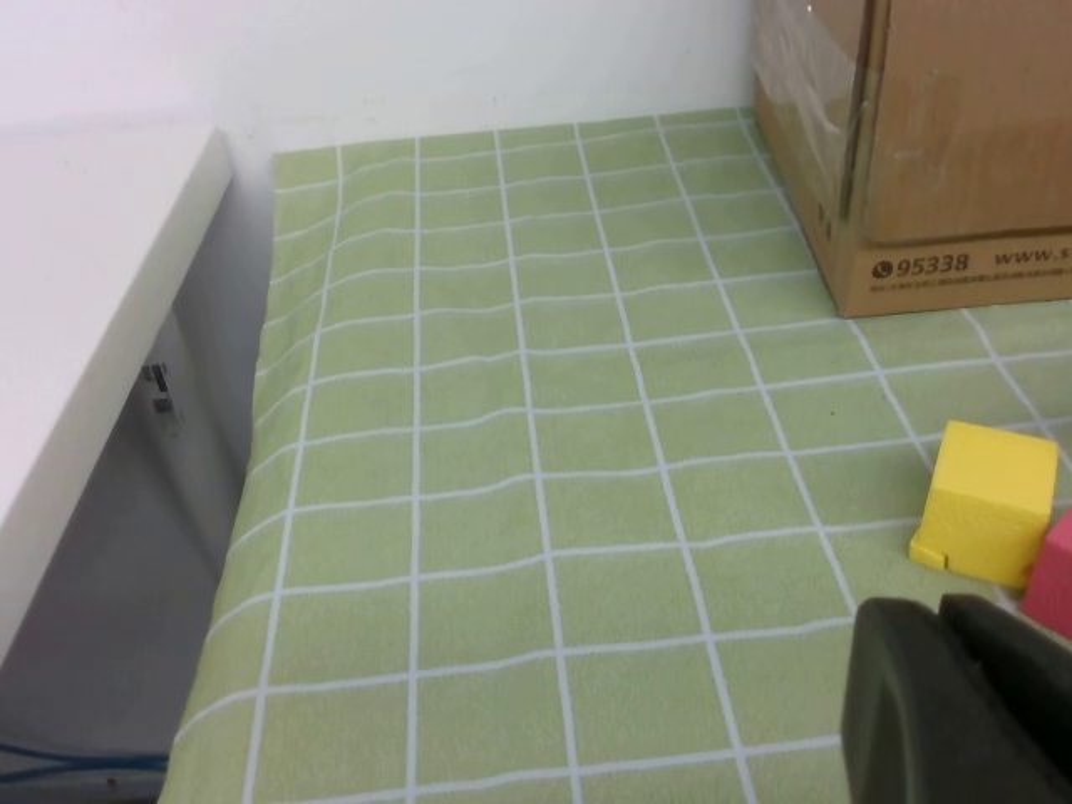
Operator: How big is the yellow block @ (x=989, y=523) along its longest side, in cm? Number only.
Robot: 4.9
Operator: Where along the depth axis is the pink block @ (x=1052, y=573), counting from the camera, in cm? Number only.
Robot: 30.8
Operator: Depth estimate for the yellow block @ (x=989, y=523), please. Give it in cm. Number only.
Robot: 32.1
